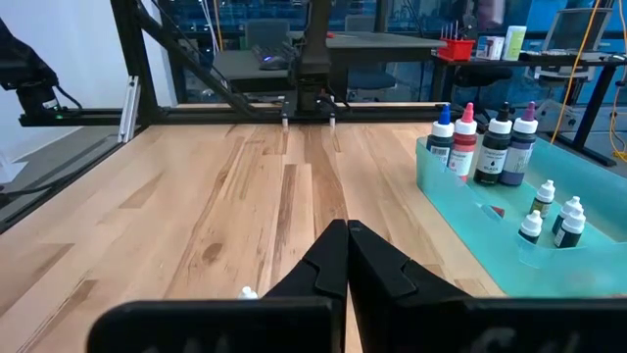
In this image, the depth of the spot at pixel (236, 161) is roughly 55.0 centimetres.
The range from the camera to the spot at pixel (169, 111) is 76.4 centimetres.
In camera coordinates, the spot at pixel (521, 97) has a depth of 304.3 centimetres.
Measured in 3D, the distance from the spot at pixel (556, 110) to the spot at pixel (419, 155) is 373.6 centimetres.
Measured from the camera, the spot at pixel (556, 110) is 328.8 centimetres away.
